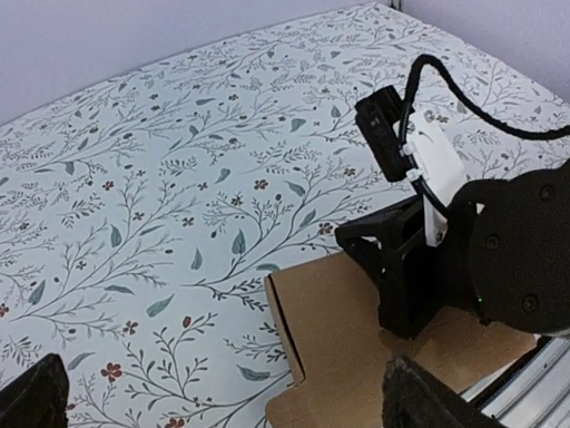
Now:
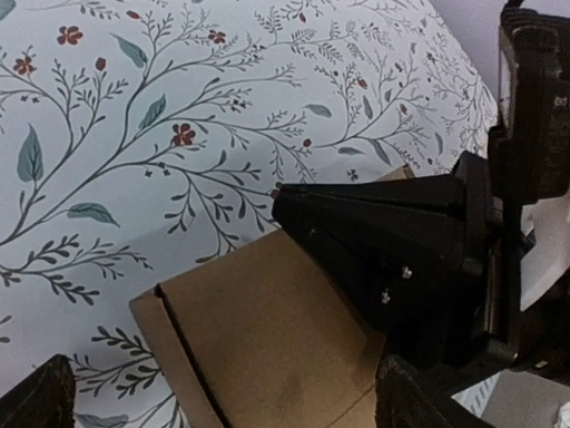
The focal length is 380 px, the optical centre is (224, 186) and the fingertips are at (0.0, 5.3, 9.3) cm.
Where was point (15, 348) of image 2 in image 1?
[216, 329]
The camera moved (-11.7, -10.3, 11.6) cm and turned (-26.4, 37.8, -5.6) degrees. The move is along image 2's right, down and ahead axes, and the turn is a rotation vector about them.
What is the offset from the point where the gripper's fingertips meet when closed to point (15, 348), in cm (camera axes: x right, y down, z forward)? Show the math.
Same point in image 1: (216, 329)
Lens distortion: too large to triangulate
Depth by eye ≈ 14.7 cm
Right of the camera ≈ -9.7 cm
Down from the camera ≈ 7.5 cm
From the fingertips = (right, down, depth) - fingertips = (-9.7, 7.5, 14.7) - (0.0, 5.3, 9.3) = (-9.7, 2.2, 5.4) cm
Would closing now pinch that exact spot? no
